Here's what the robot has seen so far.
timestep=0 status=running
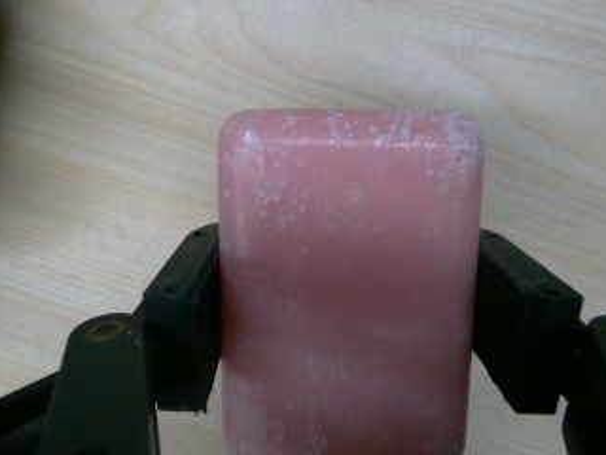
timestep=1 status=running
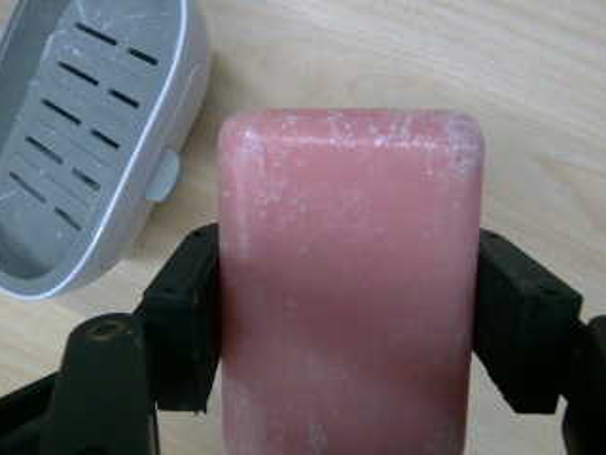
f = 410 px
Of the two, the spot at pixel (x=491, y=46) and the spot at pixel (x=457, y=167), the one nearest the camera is the spot at pixel (x=457, y=167).
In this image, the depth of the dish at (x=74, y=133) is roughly 16 cm.
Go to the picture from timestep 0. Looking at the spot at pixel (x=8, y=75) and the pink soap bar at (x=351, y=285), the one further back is the spot at pixel (x=8, y=75).
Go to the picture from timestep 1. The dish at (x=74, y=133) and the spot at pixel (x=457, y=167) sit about 15 cm from each other.
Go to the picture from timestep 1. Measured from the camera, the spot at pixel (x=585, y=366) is 6 cm away.
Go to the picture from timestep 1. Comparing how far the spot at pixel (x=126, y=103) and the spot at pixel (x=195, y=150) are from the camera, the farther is the spot at pixel (x=195, y=150).
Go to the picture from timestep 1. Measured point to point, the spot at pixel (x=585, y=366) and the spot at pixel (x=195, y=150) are 16 cm apart.
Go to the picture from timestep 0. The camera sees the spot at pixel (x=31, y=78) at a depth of 15 cm.
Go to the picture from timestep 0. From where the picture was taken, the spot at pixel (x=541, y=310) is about 7 cm away.
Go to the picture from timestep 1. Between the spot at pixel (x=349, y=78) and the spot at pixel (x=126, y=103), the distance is 9 cm.
